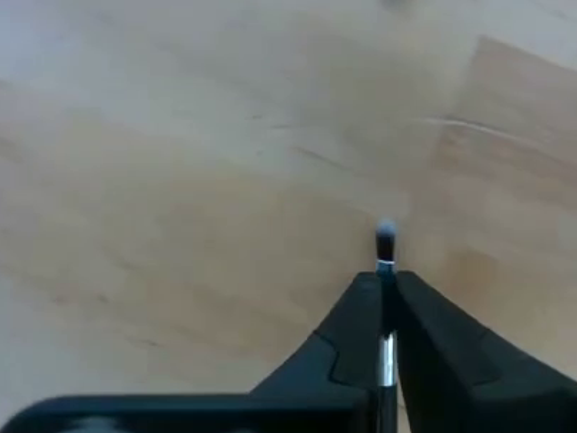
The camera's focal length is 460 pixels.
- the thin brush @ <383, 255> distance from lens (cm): 9.9
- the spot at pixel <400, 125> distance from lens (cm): 9.2
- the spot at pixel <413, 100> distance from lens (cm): 9.0
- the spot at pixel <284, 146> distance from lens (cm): 9.8
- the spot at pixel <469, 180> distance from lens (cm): 9.2
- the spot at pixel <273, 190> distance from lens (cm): 10.0
